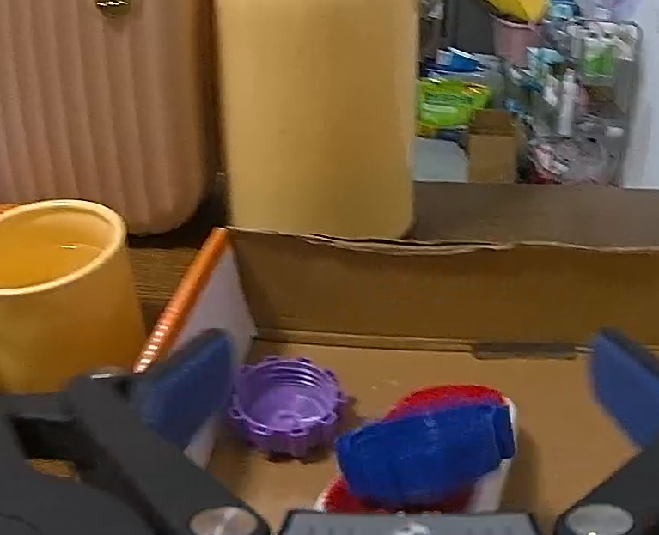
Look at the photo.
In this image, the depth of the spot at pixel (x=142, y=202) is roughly 42.9 cm.
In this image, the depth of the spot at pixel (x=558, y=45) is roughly 186.9 cm.
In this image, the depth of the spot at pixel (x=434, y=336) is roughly 34.8 cm.
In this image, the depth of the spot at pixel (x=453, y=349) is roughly 34.7 cm.
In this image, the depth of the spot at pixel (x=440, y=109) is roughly 257.5 cm.
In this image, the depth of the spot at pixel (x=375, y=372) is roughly 33.6 cm.
